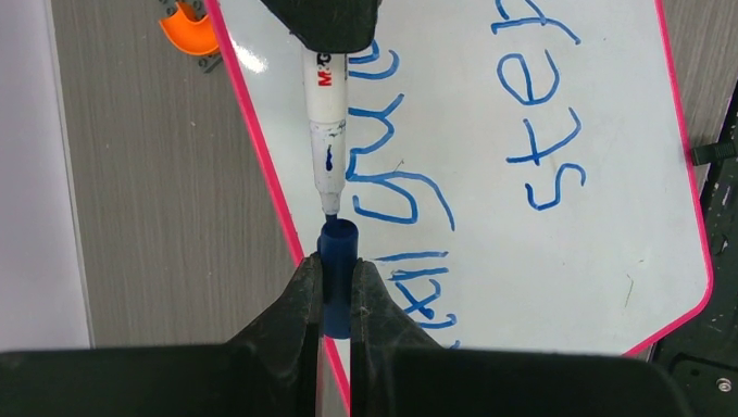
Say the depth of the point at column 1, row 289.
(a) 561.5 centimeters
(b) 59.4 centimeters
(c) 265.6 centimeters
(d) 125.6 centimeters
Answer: b
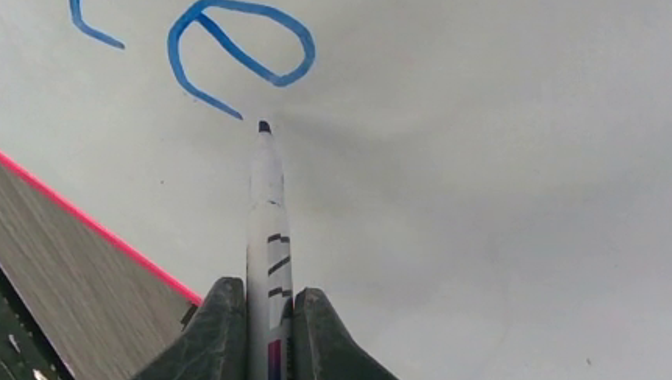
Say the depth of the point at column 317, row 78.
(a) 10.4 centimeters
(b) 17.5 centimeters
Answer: b
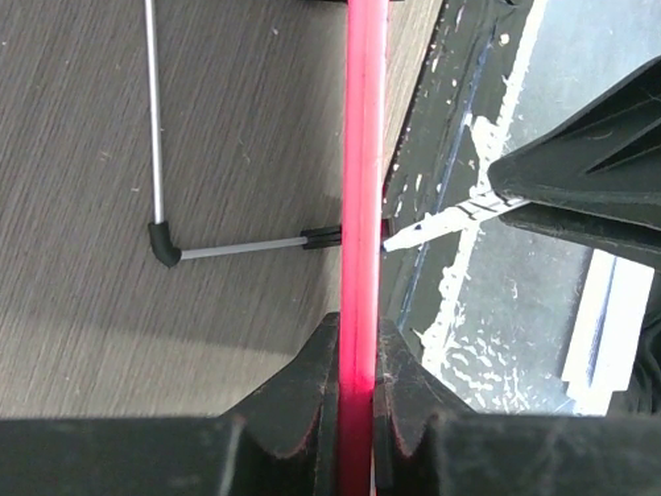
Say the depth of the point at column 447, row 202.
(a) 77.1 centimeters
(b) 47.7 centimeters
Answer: b
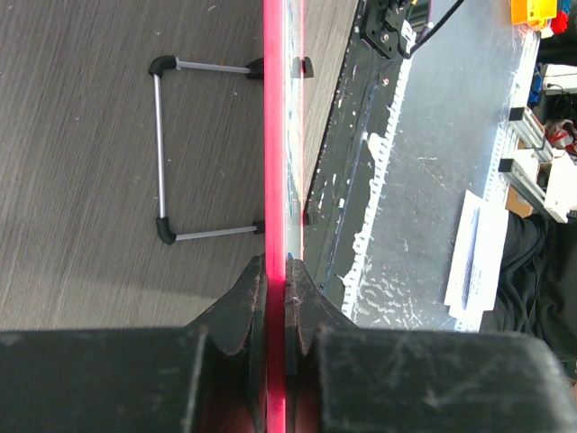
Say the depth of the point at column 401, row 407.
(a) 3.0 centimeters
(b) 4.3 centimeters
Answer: a
